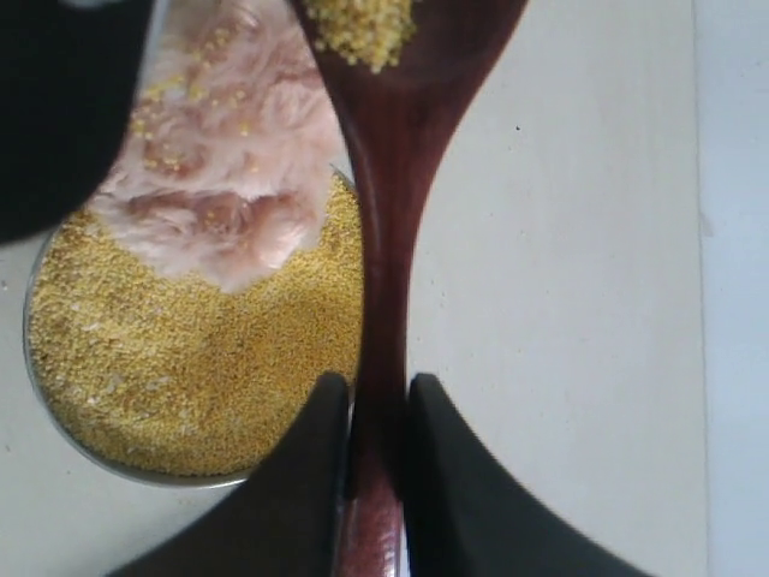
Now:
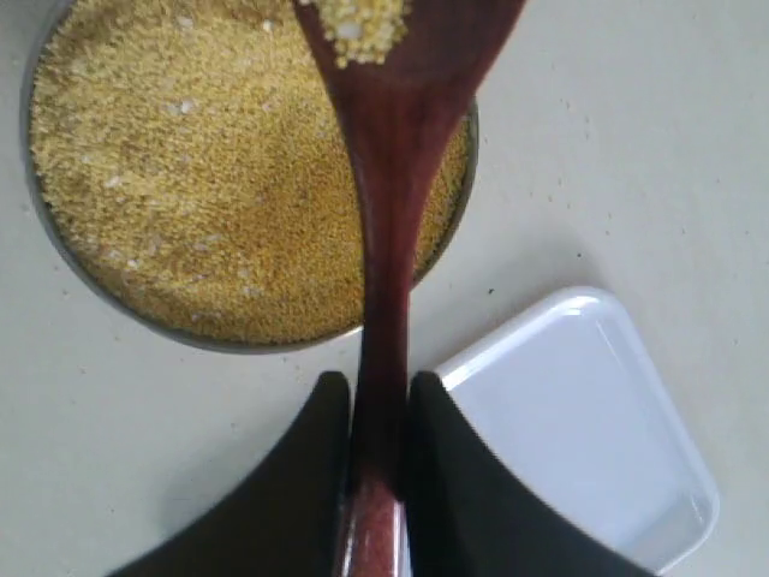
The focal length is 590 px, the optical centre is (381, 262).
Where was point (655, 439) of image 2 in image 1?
hidden
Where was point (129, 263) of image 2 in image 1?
[88, 400]
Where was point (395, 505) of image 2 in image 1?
moved
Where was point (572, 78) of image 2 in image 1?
[431, 263]
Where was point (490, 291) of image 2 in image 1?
hidden
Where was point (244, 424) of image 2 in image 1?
[111, 537]
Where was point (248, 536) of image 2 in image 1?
on the gripper
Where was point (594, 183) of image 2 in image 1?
[434, 341]
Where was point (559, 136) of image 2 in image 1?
[416, 304]
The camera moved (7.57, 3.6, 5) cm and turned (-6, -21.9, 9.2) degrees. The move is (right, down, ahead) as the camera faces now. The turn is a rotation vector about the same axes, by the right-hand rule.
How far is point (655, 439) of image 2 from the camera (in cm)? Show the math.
Match in image 1: hidden, so can't triangulate
Depth by eye ≈ 34.2 cm
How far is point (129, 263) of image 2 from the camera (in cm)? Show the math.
Match in image 1: (88, 400)
Lens distortion: small
Without the rotation = (88, 400) rotated by (6, 21.9, -9.2) degrees = (354, 349)
Disparity in x = 354 - 129 = 225 px
Pixels from centre = 354 - 381 = -27 px
Depth = (focal length × move right - pixels from centre × move ahead) / disparity = (590 × 7.57 - (-27) × 5) / 225 = (4466.3 - (-135)) / 225 = 4601.3 / 225 = 20.5 cm
